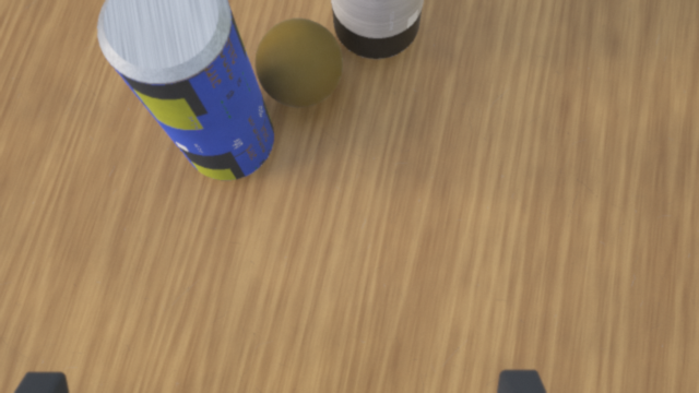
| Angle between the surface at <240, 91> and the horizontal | 90 deg |
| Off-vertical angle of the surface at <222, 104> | 0 deg |
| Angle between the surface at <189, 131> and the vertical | 0 deg |
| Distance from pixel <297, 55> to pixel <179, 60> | 4.1 inches |
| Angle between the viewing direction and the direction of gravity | 16 deg |
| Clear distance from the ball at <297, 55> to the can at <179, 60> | 0.2 inches |
